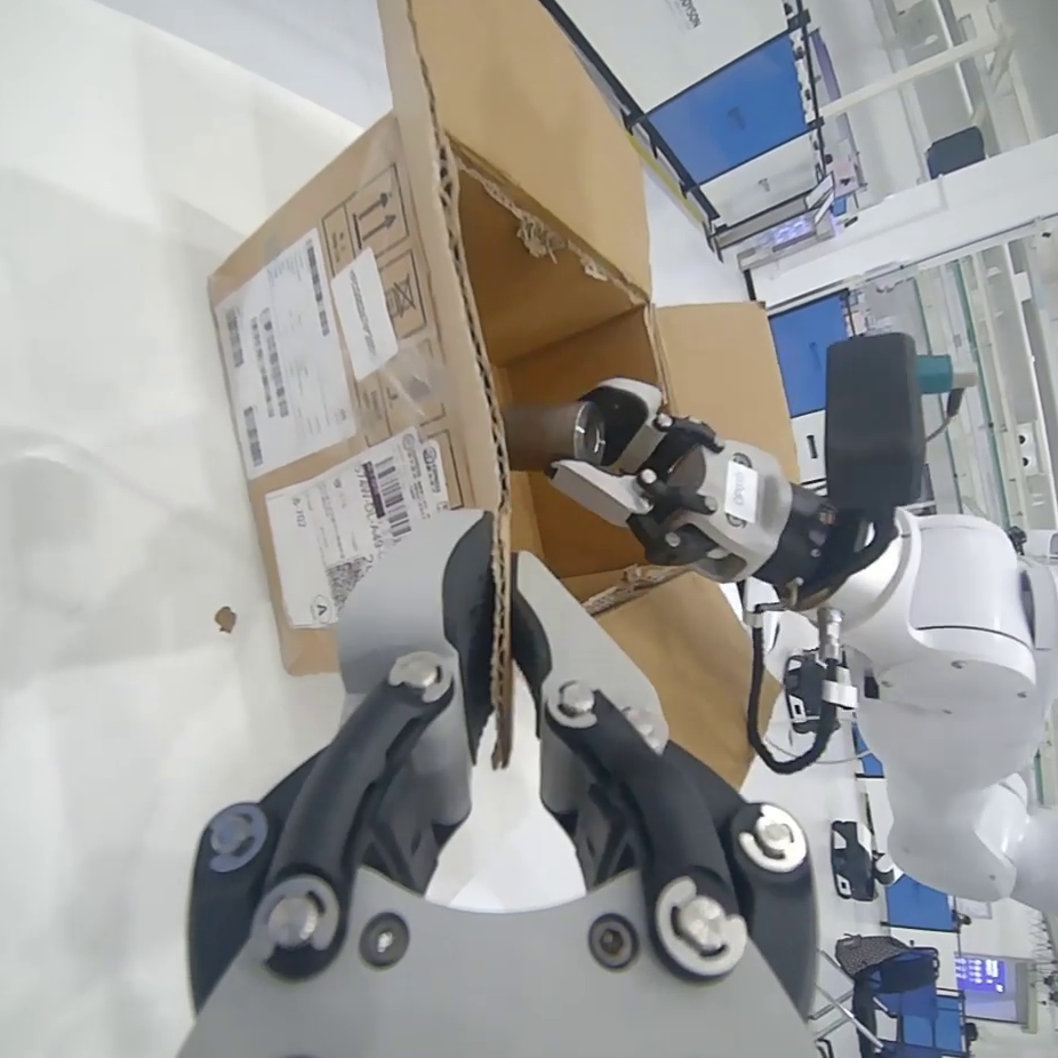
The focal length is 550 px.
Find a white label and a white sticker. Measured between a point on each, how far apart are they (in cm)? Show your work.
White label: at (286, 361), depth ≈ 25.1 cm
White sticker: at (357, 290), depth ≈ 21.0 cm
Offset in the image plane ≈ 4.6 cm
Depth offset = 25.1 − 21.0 = 4.1 cm
Total distance = √(offset in the image plane² + depth offset²) = √(4.6² + 4.1²) = 6.2 cm
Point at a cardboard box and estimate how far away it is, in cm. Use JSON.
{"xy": [352, 344], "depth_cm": 21.6}
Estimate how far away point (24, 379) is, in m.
0.23
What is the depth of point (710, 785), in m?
0.08
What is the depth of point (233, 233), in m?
0.32
